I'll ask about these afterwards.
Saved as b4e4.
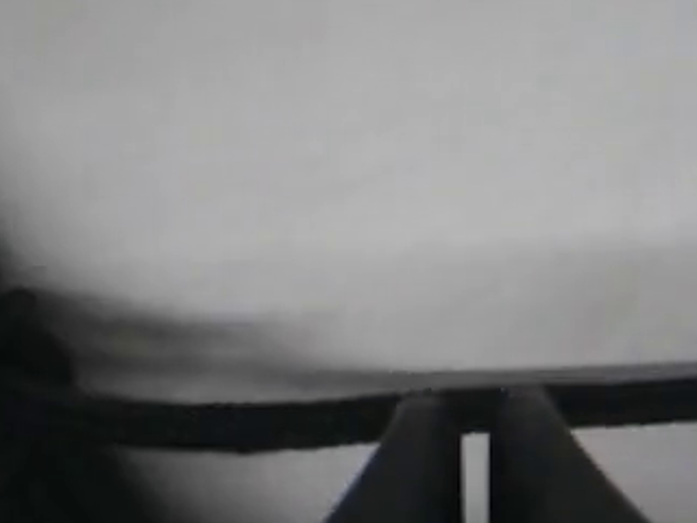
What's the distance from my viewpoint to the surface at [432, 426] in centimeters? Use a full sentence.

The surface at [432, 426] is at a depth of 10.6 cm.

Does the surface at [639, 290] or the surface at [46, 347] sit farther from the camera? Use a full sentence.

Comparing the surface at [639, 290] with the surface at [46, 347], the object at greater depth is the surface at [46, 347].

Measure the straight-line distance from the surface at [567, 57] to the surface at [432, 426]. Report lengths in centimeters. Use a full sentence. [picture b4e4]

Measured in 3D, the distance from the surface at [567, 57] to the surface at [432, 426] is 13.3 cm.

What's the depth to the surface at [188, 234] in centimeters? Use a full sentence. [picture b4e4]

The surface at [188, 234] is at a depth of 24.1 cm.

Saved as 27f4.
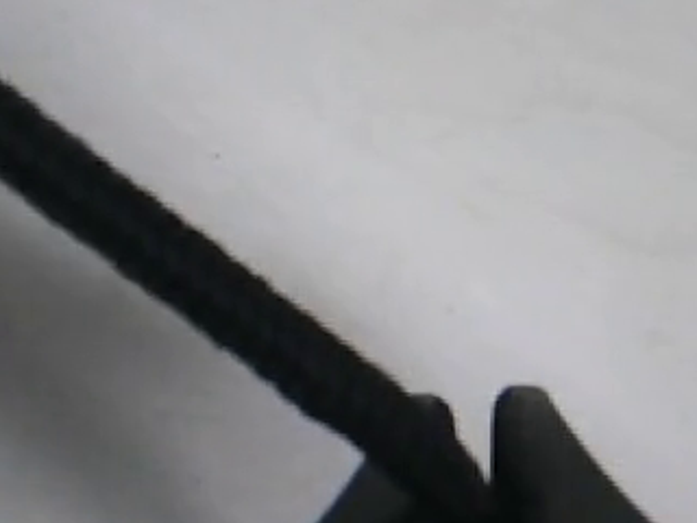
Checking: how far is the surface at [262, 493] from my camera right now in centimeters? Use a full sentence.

The distance from the camera to the surface at [262, 493] comes out to 17.2 cm.

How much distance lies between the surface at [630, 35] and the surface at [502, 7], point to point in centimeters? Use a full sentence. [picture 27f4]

As the crow flies, the surface at [630, 35] to the surface at [502, 7] is 2.6 cm.

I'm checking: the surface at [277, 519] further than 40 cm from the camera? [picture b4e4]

No.

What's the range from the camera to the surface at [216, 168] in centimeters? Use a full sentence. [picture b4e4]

The camera depth at the surface at [216, 168] is 24.0 cm.

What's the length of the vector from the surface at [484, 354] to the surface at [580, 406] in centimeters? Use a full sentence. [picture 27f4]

Measured point to point, the surface at [484, 354] and the surface at [580, 406] are 2.2 cm apart.

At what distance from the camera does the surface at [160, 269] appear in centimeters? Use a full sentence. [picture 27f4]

The distance from the camera to the surface at [160, 269] comes out to 8.3 cm.

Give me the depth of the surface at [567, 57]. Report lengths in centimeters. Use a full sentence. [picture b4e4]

From the lens, the surface at [567, 57] is about 21.9 cm away.

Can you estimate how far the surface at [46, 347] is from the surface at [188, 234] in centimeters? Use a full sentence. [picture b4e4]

Measured point to point, the surface at [188, 234] and the surface at [46, 347] are 4.0 cm apart.

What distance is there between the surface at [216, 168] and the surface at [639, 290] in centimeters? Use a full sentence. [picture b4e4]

A string stretched from the surface at [216, 168] to the surface at [639, 290] would measure 9.5 cm.

